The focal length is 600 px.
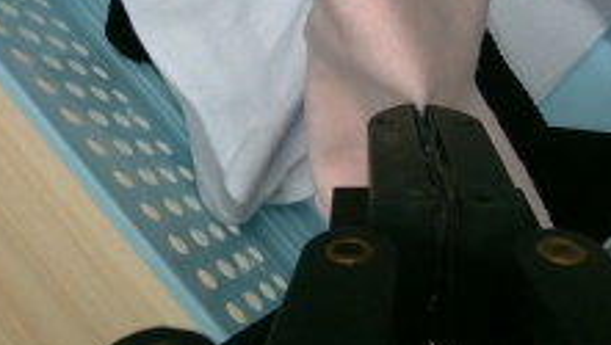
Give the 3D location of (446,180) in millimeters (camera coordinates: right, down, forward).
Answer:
(21, 1, 88)

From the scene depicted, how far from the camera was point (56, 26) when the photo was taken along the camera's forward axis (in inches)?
10.62

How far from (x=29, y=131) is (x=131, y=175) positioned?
0.112 m

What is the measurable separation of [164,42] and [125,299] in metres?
0.120

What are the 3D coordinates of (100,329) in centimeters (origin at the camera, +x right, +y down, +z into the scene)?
(-9.3, 7.2, 29.4)

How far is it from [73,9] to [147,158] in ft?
0.339

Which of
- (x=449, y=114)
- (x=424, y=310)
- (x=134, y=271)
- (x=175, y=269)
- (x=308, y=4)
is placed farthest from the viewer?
(x=134, y=271)

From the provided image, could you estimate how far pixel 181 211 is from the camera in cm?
23.1

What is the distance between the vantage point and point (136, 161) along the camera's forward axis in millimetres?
233

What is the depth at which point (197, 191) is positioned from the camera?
255mm

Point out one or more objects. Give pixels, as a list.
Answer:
- pink sock [399,37]

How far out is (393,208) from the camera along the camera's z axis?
0.081 m

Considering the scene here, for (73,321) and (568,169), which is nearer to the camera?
(568,169)

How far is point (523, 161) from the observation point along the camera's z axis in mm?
236

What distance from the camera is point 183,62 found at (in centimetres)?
26.3

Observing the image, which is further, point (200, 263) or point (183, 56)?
point (183, 56)

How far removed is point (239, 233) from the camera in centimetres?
25.6

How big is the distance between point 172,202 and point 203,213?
16mm
